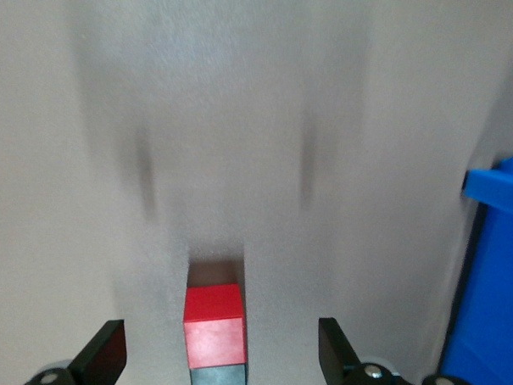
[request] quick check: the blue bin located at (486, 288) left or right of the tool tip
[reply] right
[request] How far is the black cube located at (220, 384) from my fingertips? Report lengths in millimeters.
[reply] 64 millimeters
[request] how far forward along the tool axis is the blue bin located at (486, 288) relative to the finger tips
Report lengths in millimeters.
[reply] 42 millimeters
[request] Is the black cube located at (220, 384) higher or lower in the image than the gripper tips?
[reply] lower
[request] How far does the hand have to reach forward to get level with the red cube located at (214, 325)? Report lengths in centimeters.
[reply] 2.1 centimeters
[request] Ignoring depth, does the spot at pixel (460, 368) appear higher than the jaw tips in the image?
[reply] no
